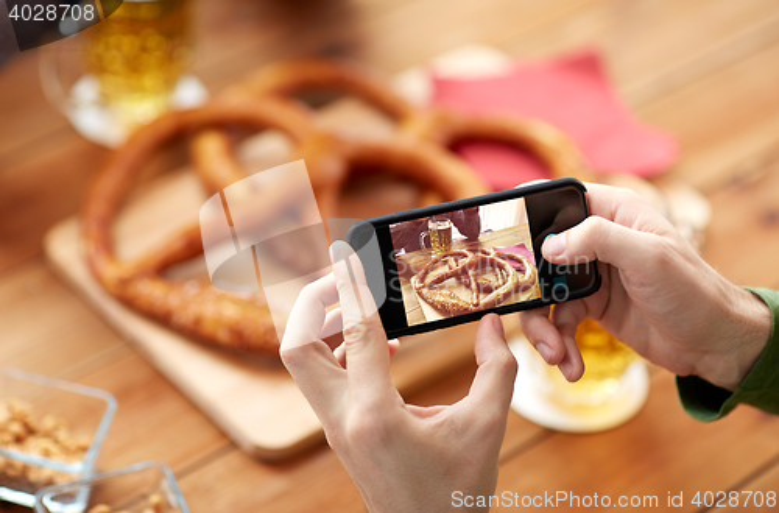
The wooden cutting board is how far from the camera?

0.711 m

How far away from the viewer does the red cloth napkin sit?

0.867 m

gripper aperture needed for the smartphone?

0.062 m

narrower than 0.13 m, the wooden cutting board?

no

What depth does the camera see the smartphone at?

0.588 m

